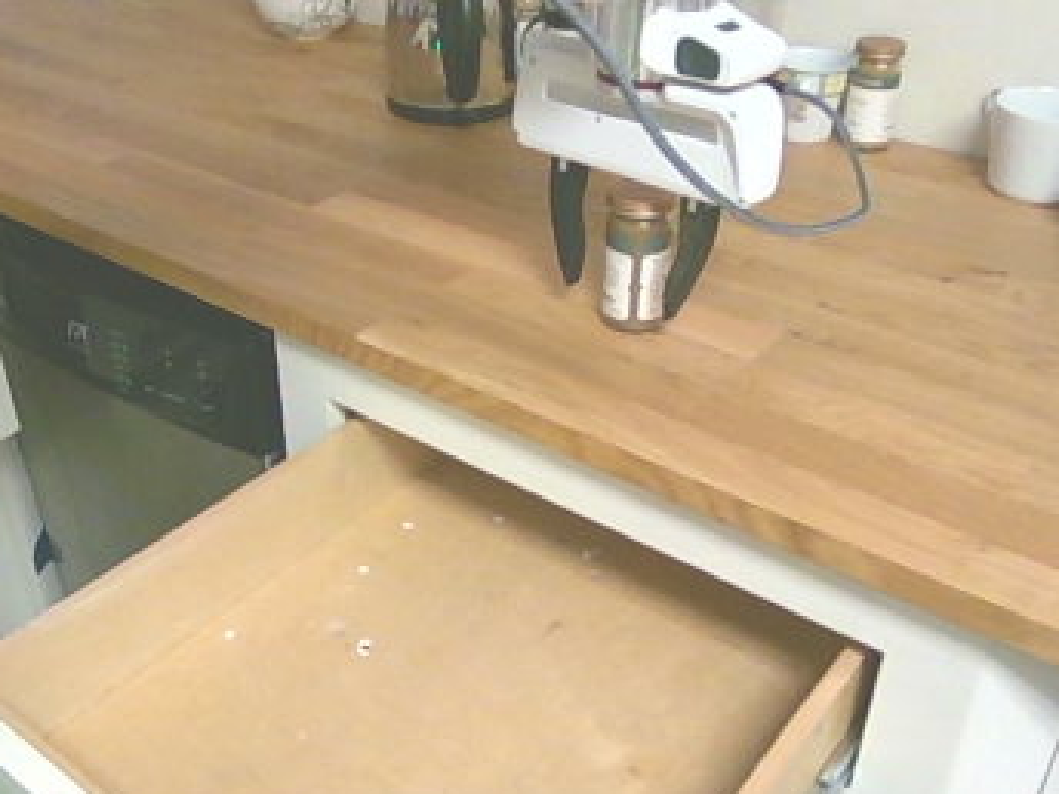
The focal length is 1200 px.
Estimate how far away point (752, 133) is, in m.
0.73
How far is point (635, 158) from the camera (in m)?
0.80
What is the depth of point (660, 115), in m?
0.78
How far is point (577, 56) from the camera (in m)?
0.81
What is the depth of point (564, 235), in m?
0.88
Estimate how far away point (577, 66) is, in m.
0.81
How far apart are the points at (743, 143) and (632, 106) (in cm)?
8.9
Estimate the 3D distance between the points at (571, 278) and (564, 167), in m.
0.08
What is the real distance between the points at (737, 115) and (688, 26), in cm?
6.2
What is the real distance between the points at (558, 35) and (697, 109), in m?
0.13
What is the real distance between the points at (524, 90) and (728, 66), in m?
0.17
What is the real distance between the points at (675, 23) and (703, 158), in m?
0.09
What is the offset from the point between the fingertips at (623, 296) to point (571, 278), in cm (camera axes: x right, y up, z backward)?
-3.6, 1.5, -1.5
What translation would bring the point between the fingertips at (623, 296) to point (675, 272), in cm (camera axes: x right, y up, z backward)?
2.8, 1.3, 5.3
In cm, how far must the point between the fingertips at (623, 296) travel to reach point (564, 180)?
9.5
